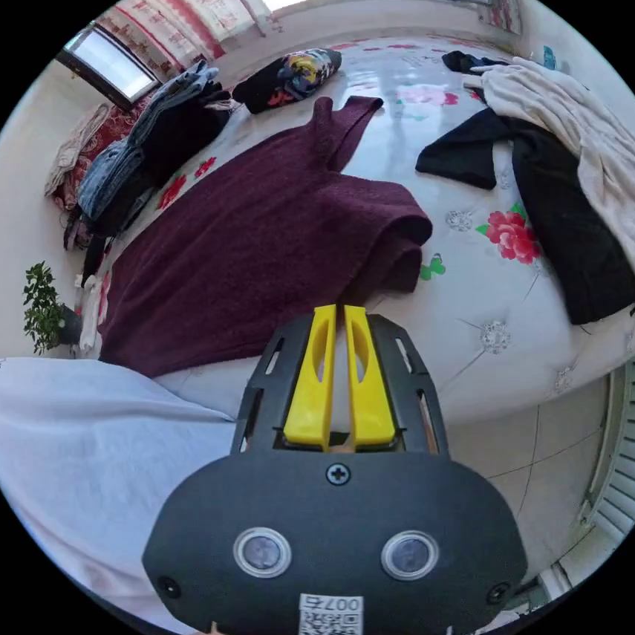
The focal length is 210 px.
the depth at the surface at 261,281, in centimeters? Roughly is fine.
28 cm.
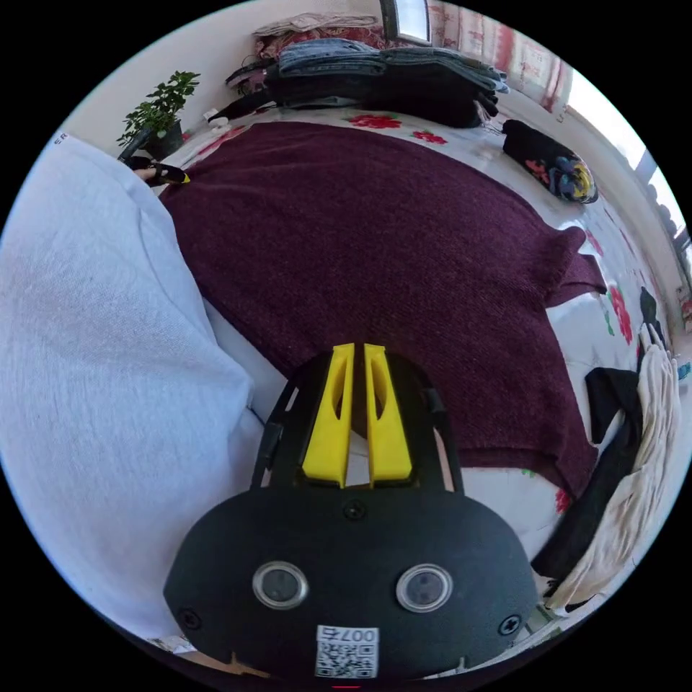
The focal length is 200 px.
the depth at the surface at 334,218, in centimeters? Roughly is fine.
20 cm.
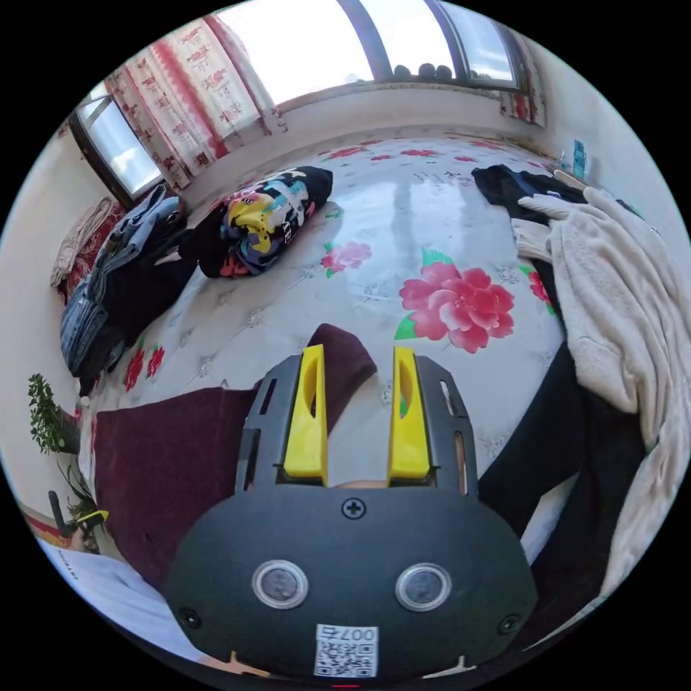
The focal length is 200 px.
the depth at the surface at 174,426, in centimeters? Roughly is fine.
25 cm.
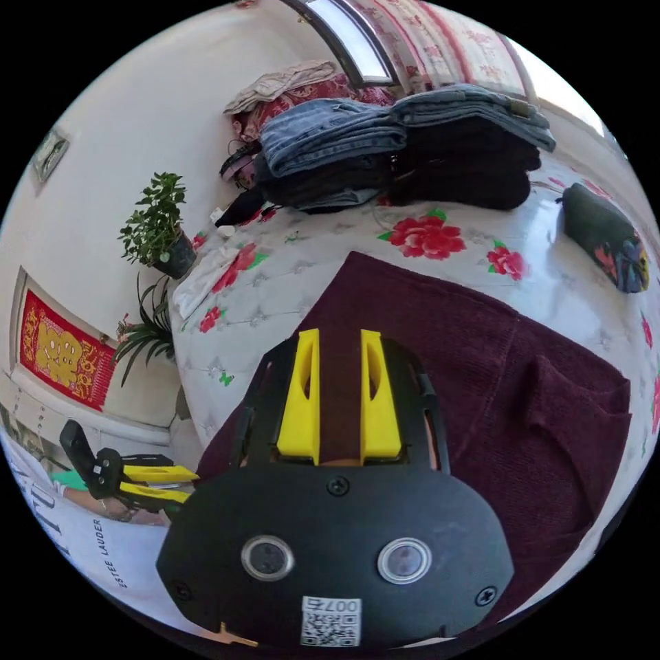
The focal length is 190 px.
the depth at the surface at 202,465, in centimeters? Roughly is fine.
25 cm.
